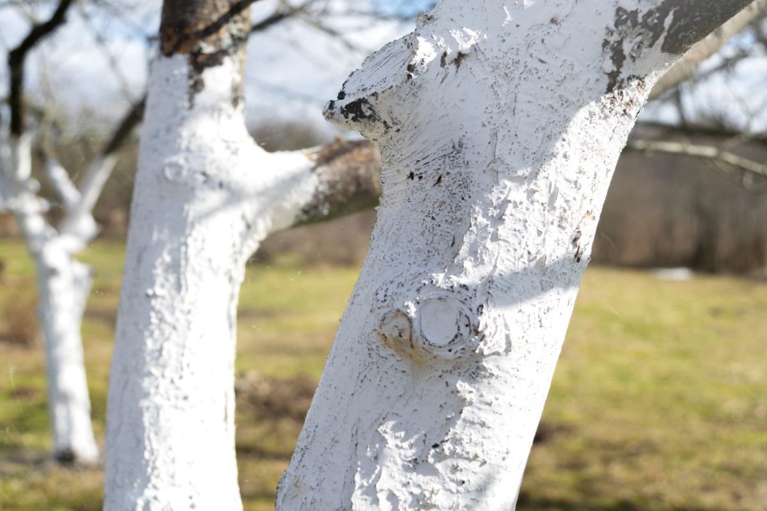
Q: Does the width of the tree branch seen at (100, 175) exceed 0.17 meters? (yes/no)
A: No.
